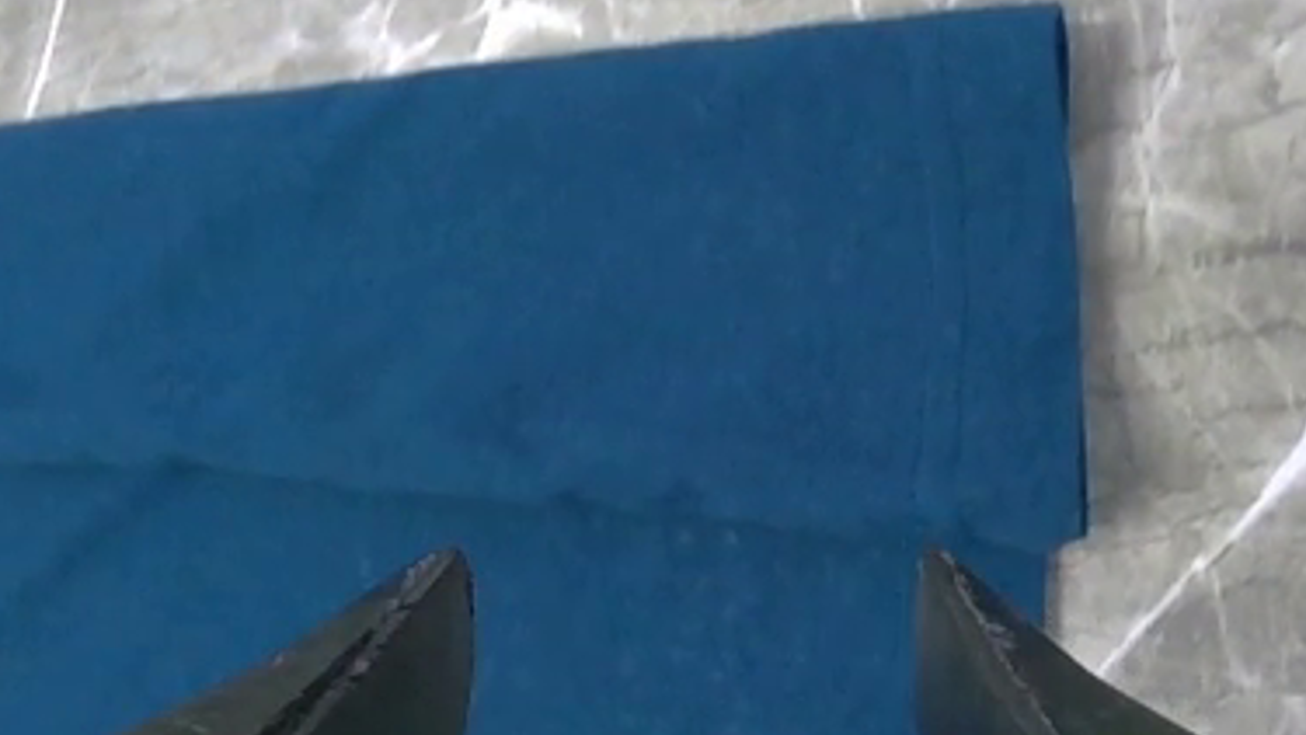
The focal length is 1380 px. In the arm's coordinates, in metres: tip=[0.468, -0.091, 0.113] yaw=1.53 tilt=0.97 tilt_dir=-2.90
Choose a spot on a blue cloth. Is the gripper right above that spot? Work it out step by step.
Blue cloth: pixel (687, 336)
Where the gripper would land: (910, 546)
Offset right in the picture ≈ -0.039 m
Offset up in the picture ≈ 0.036 m
Picture right, in the arm's axes = (cos(yaw), sin(yaw)) = (cos(1.53), sin(1.53)) = (0.041, 0.999)
Picture up, in the arm's axes = (-sin(yaw), cos(yaw)) = (-0.999, 0.041)
Move = offset right × picture right + offset up × picture up = -0.039 × (0.041, 0.999) + 0.036 × (-0.999, 0.041) = (-0.038, -0.037) m
Target = tip + move = (0.468, -0.091) + (-0.038, -0.037) = (0.430, -0.128) m
Distance to move = √((-0.038)² + (-0.037)²) = 0.053 m
Lined up (within 0.02 m)? 0.053 ≥ 0.02, so no
